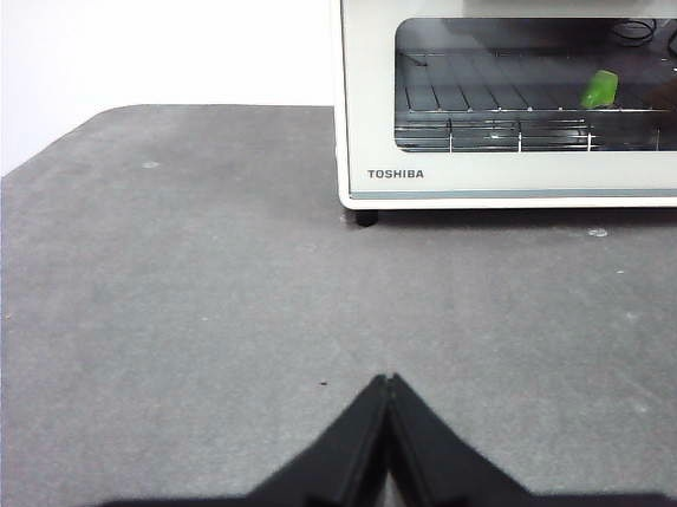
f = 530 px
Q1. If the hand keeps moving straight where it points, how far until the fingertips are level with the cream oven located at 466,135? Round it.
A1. 28 cm

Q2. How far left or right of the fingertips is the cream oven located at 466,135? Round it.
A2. right: 6 cm

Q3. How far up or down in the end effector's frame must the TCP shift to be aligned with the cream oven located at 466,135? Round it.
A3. up: 4 cm

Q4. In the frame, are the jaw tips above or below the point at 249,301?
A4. below

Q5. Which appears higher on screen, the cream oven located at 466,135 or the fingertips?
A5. the cream oven located at 466,135

